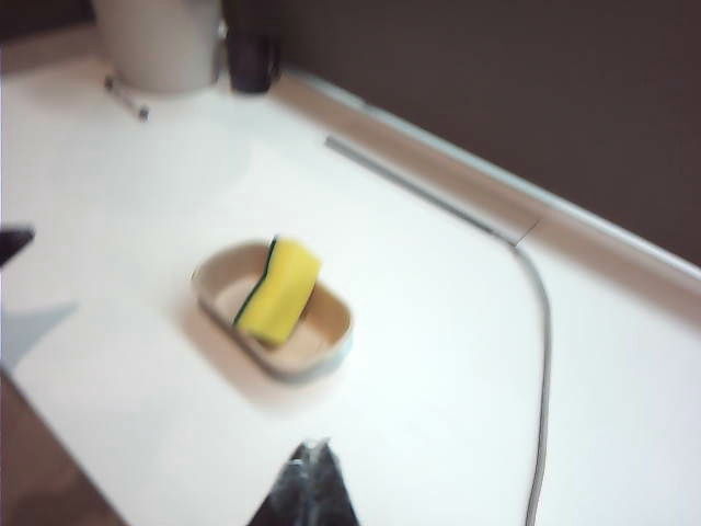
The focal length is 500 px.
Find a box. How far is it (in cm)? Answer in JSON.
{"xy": [328, 330], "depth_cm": 55.8}
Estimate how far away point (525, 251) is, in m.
0.69
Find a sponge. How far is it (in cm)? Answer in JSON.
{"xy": [283, 289], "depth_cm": 49.9}
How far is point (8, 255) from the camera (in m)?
0.42
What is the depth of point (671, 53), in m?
0.54
